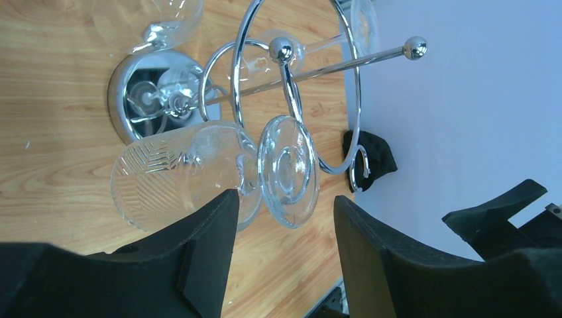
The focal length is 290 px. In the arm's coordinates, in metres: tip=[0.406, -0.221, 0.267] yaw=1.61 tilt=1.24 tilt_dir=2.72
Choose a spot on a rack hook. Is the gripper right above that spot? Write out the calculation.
Rack hook: pixel (292, 86)
Going straight down, the gripper lands at: (284, 197)
Offset right in the picture ≈ 0.002 m
Offset up in the picture ≈ 0.060 m
Picture right, in the arm's axes = (cos(yaw), sin(yaw)) = (cos(1.61), sin(1.61)) = (-0.039, 0.999)
Picture up, in the arm's axes = (-sin(yaw), cos(yaw)) = (-0.999, -0.039)
Move = offset right × picture right + offset up × picture up = 0.002 × (-0.039, 0.999) + 0.060 × (-0.999, -0.039) = (-0.060, 0.000) m
Target = tip + move = (0.406, -0.221) + (-0.060, 0.000) = (0.346, -0.221) m
Length of the move = √((-0.060)² + 0.000²) = 0.060 m
Lined up (within 0.02 m)? 0.060 ≥ 0.02, so no
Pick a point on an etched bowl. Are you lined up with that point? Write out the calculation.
Etched bowl: pixel (175, 175)
Going straight down, the gripper lands at: (284, 197)
Offset right in the picture ≈ -0.031 m
Offset up in the picture ≈ 0.010 m
Picture right, in the arm's axes = (cos(yaw), sin(yaw)) = (cos(1.61), sin(1.61)) = (-0.039, 0.999)
Picture up, in the arm's axes = (-sin(yaw), cos(yaw)) = (-0.999, -0.039)
Move = offset right × picture right + offset up × picture up = -0.031 × (-0.039, 0.999) + 0.010 × (-0.999, -0.039) = (-0.009, -0.031) m
Target = tip + move = (0.406, -0.221) + (-0.009, -0.031) = (0.397, -0.252) m
Length of the move = √((-0.009)² + (-0.031)²) = 0.032 m
Lined up (within 0.02 m)? 0.032 ≥ 0.02, so no
